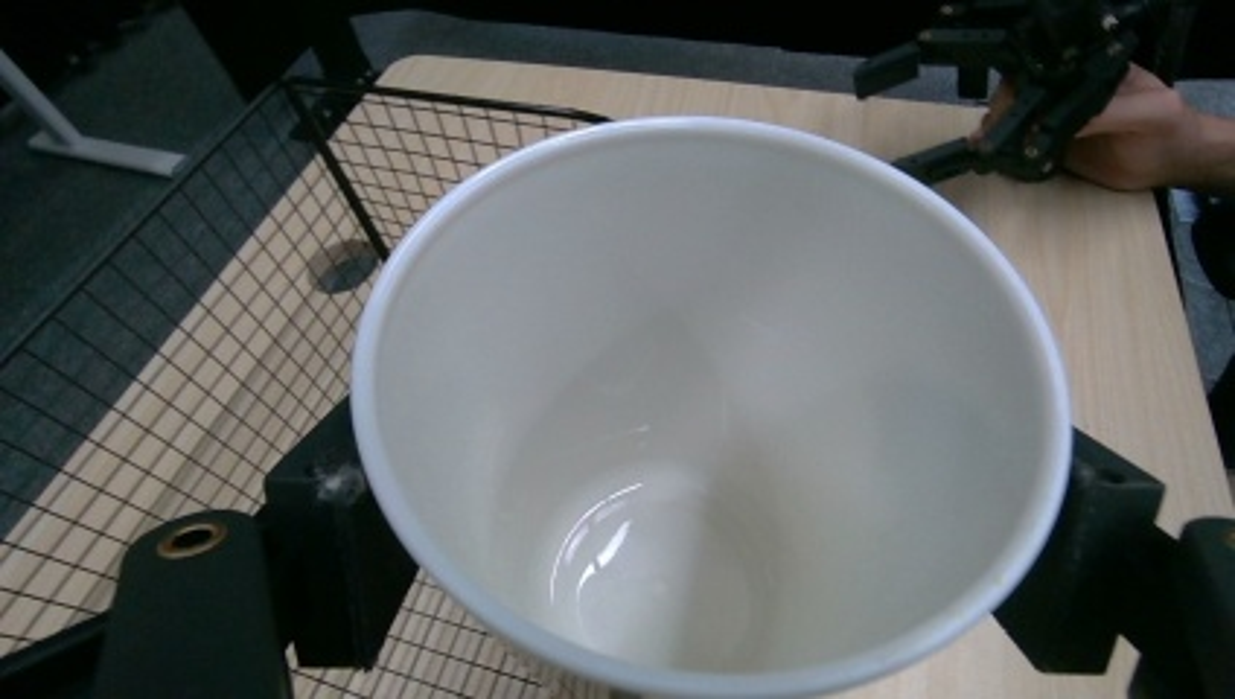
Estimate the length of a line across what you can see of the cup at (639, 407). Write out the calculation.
True span ≈ 6.2 cm
Edge pixels: (353, 407), (1067, 407)
Span in the image = 1067 − 353 = 714 px
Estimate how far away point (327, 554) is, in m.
0.06
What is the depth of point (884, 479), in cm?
8.0
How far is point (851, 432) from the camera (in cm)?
8.6
